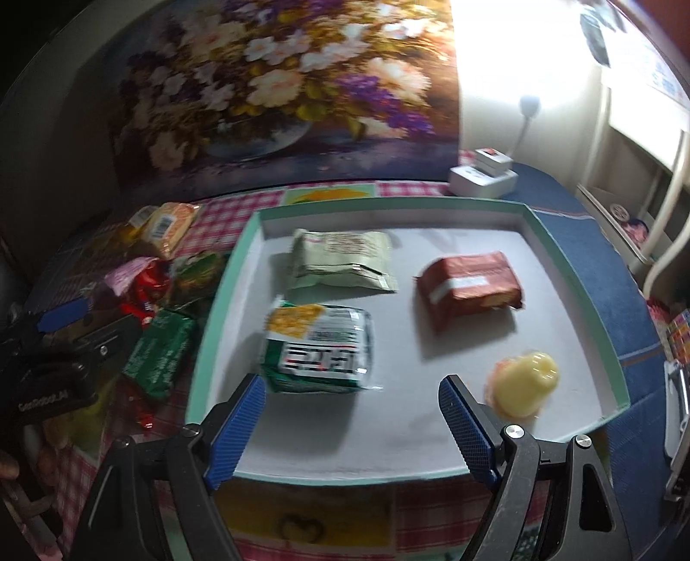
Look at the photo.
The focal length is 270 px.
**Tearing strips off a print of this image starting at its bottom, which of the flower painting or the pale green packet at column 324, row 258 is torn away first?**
The pale green packet

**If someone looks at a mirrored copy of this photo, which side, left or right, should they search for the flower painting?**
Right

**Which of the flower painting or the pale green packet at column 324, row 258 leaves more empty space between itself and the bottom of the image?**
The flower painting

